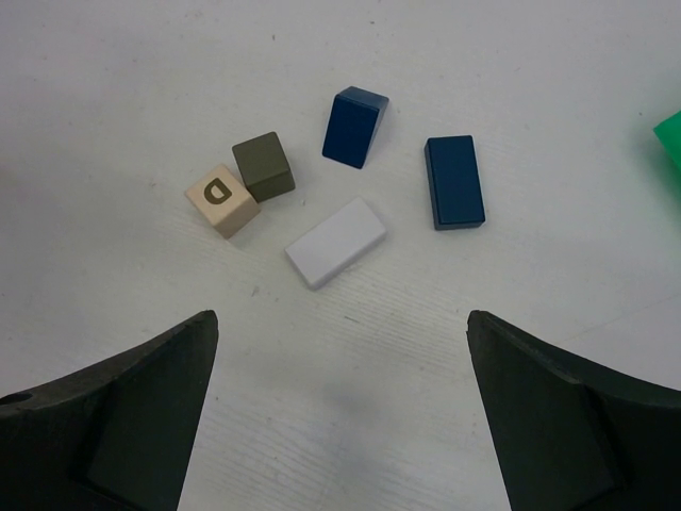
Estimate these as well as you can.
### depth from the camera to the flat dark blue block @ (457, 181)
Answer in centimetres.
about 26.3 cm

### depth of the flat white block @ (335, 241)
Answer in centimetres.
about 25.8 cm

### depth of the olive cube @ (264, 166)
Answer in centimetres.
about 24.9 cm

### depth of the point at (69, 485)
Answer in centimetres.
about 6.9 cm

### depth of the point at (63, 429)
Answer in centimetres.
about 6.7 cm

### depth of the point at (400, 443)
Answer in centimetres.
about 24.4 cm

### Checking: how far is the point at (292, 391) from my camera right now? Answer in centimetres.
about 24.9 cm

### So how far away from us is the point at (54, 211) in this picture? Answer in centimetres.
about 27.1 cm

